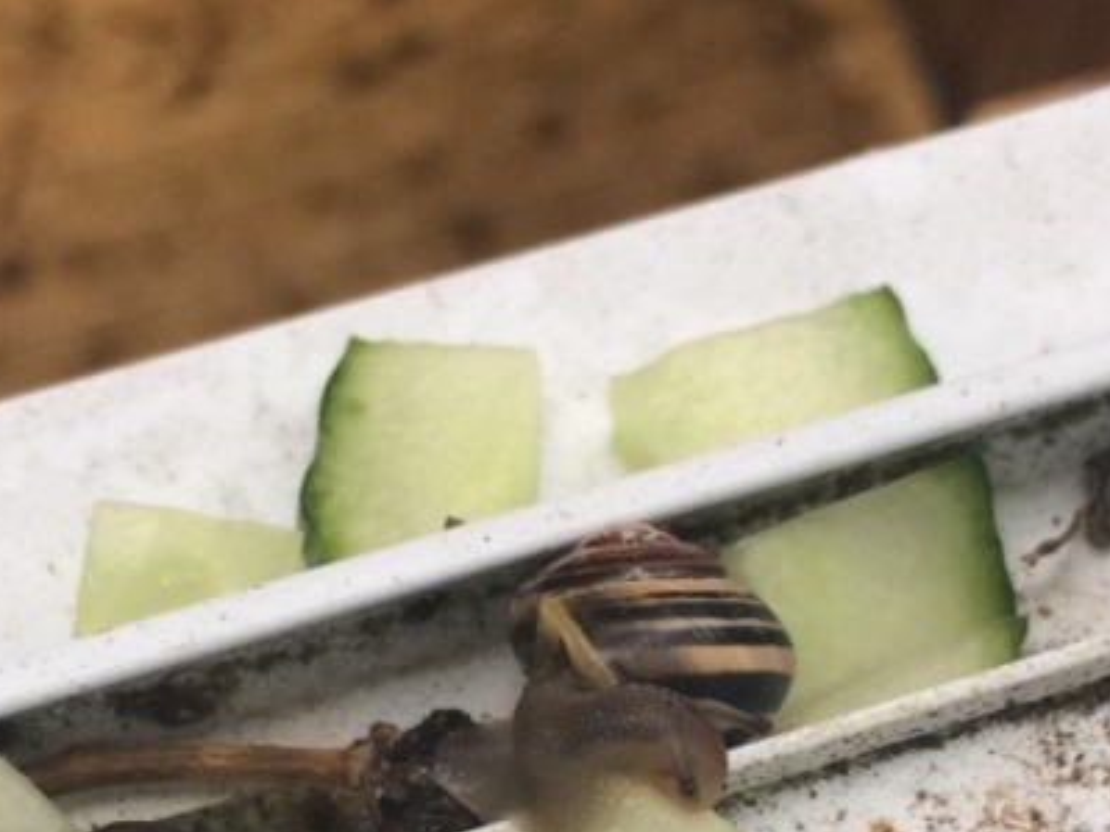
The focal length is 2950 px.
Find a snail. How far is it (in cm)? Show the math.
Location: (624, 683)
Opposite edges: (468, 805), (741, 588)
Span in the image = sqrt((741 - 468)**2 + (805 - 588)**2) = 349 px
Physical span ~ 2.5 cm
Distance = focal length * physical span / span in the image = 2950 * 2.5 / 349 = 21.1 cm
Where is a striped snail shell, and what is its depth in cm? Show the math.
Location: (655, 627)
Opposite edges: (521, 585), (791, 672)
Span in the image = sqrt((791 - 521)**2 + (672 - 585)**2) = 284 px
Physical span ~ 2.0 cm
Distance = focal length * physical span / span in the image = 2950 * 2.0 / 284 = 20.8 cm
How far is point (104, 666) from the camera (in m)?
0.21
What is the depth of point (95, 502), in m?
0.24
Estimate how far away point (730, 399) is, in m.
0.24
